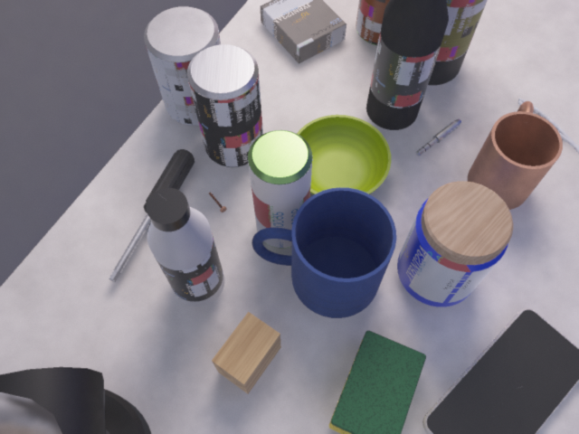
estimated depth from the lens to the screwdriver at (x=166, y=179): 57 cm
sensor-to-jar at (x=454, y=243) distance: 43 cm
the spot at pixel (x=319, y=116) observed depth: 63 cm
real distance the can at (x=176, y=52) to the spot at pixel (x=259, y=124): 10 cm
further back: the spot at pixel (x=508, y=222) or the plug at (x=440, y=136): the plug at (x=440, y=136)
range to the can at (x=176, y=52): 53 cm
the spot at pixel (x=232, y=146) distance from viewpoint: 56 cm
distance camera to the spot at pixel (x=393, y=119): 61 cm
